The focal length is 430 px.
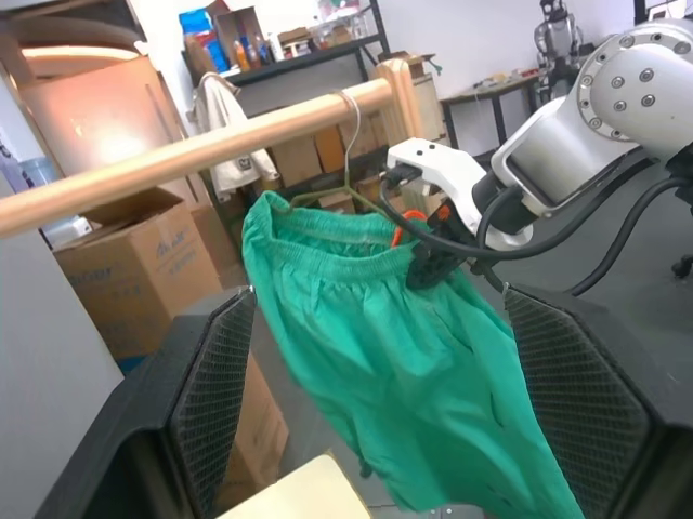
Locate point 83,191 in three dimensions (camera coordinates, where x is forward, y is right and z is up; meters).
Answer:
(0.421, -0.261, 0.069)

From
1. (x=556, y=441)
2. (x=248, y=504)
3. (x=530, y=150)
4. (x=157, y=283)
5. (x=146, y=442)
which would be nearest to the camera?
(x=146, y=442)

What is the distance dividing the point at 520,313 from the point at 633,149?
21.1 centimetres

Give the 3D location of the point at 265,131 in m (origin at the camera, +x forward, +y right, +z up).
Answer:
(0.448, -0.085, 0.136)

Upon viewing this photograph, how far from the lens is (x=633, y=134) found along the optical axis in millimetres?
239

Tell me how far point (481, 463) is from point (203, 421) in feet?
1.296

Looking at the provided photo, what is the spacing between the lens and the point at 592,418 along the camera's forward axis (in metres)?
0.072

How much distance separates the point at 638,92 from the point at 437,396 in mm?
288

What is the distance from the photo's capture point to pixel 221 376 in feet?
0.266

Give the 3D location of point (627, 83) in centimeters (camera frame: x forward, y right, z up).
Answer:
(23.1, 15.3, 9.7)

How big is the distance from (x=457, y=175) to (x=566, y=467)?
268 millimetres

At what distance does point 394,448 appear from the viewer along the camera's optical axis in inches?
17.85

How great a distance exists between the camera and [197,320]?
81mm

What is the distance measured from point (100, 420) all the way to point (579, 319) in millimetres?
81

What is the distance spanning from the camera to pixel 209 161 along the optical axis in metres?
0.445

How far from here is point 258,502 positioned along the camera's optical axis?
38.4 centimetres

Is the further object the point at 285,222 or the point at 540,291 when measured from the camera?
the point at 285,222

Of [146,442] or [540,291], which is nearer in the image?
[146,442]

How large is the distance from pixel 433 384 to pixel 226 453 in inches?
13.32

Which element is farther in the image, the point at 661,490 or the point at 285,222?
the point at 285,222

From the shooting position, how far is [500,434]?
377 millimetres

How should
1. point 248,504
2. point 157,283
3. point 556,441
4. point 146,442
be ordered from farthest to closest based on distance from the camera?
point 157,283
point 248,504
point 556,441
point 146,442

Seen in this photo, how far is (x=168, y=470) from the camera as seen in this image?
6.4 cm
